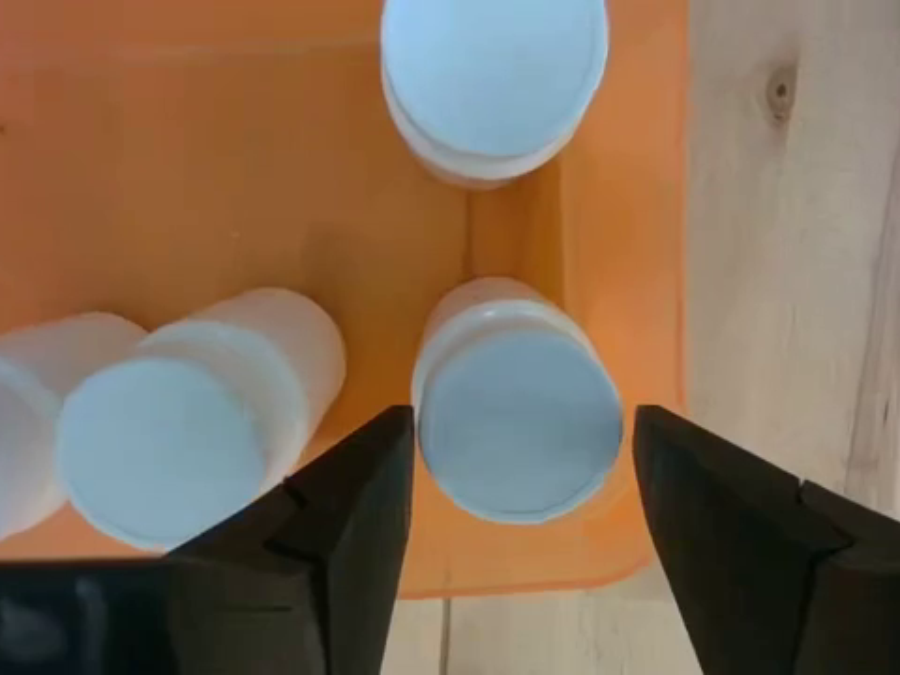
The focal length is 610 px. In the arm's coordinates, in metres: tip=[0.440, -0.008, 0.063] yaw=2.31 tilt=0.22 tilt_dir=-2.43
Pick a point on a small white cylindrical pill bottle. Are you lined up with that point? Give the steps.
Small white cylindrical pill bottle: pixel (518, 404)
Going straight down, the gripper lands at: (539, 440)
Error right in the image ≈ -0.004 m
Error up in the image ≈ 0.008 m
Image right, in the arm's axes = (cos(yaw), sin(yaw)) = (cos(2.31), sin(2.31)) = (-0.674, 0.739)
Image up, in the arm's axes = (-sin(yaw), cos(yaw)) = (-0.739, -0.674)
Move = error right × image right + error up × image up = -0.004 × (-0.674, 0.739) + 0.008 × (-0.739, -0.674) = (-0.003, -0.008) m
Target = tip + move = (0.440, -0.008) + (-0.003, -0.008) = (0.437, -0.016) m
Distance to move = √((-0.003)² + (-0.008)²) = 0.009 m
Lined up (within 0.02 m)? 0.009 < 0.02, so yes
